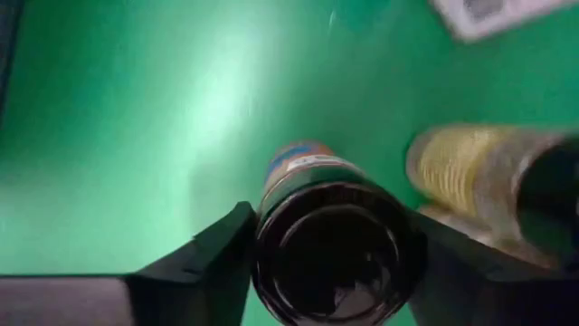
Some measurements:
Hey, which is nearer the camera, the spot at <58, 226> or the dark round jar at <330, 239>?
The dark round jar at <330, 239>.

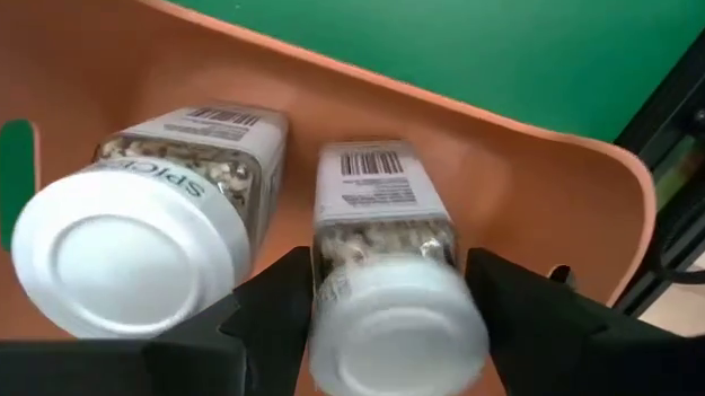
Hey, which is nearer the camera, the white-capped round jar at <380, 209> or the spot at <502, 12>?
The white-capped round jar at <380, 209>.

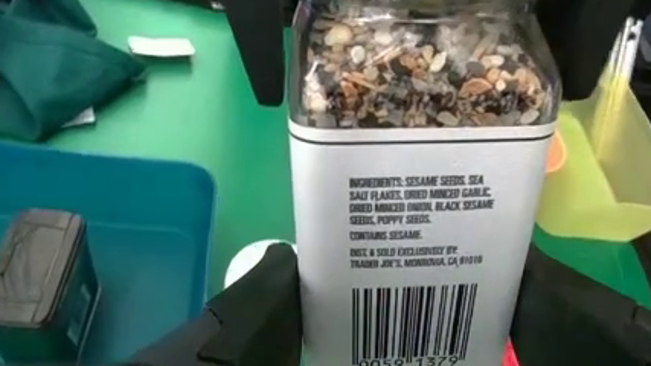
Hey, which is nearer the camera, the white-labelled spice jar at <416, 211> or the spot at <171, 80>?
The white-labelled spice jar at <416, 211>.

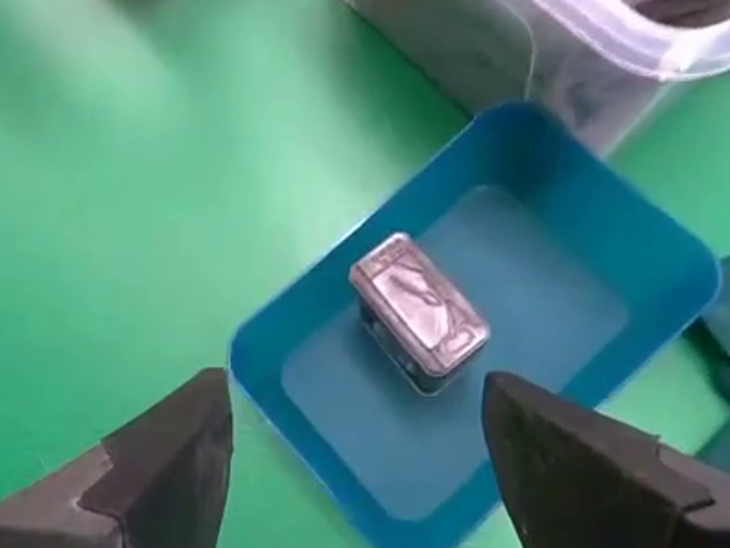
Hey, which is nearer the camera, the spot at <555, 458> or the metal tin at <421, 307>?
The spot at <555, 458>.

